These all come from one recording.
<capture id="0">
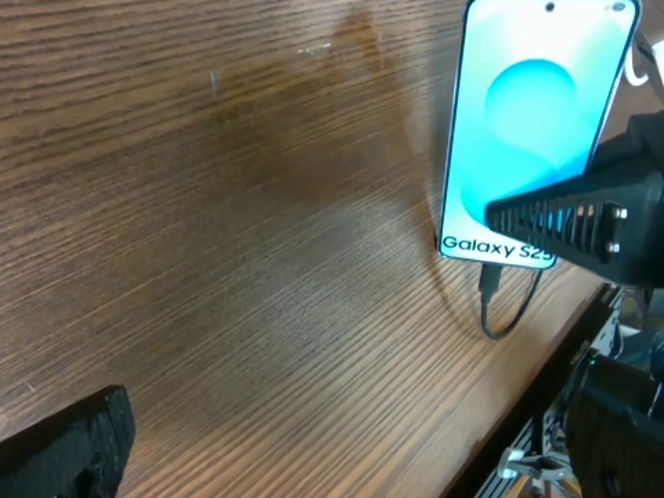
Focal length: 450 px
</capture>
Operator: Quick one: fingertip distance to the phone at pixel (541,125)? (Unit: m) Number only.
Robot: 0.173
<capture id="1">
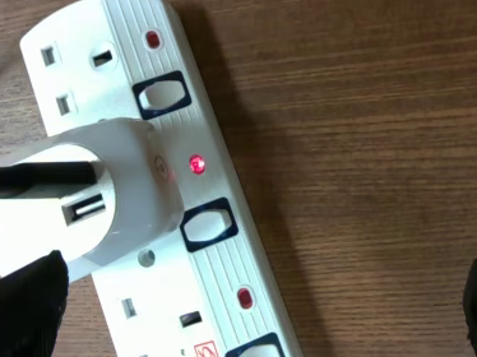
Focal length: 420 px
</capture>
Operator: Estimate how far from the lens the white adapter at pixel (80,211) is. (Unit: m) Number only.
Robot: 0.129
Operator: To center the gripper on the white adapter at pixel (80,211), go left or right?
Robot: left
